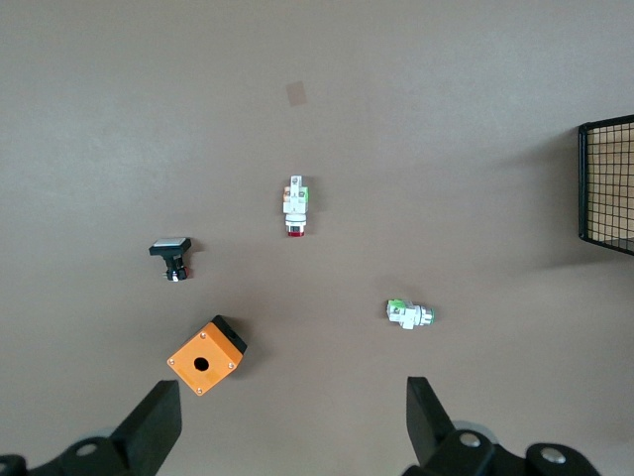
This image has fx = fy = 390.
> How far from the camera would you say the spot at (383, 111) is? Measure in inches.
~20.5 inches
> Estimate the true distance between the spot at (311, 124) and the orange box at (206, 355). Measure in inches.
~14.0 inches
> what is distance of the orange box at (206, 355) to the camera
Measure in inches.
~21.3 inches
> depth of the spot at (548, 148)
Measure in inches.
~20.3 inches
> What depth does the camera see the spot at (511, 19) at? Measure in inches.
~19.2 inches
> Depth estimate for the spot at (93, 36), please. Measure in inches.
~20.6 inches
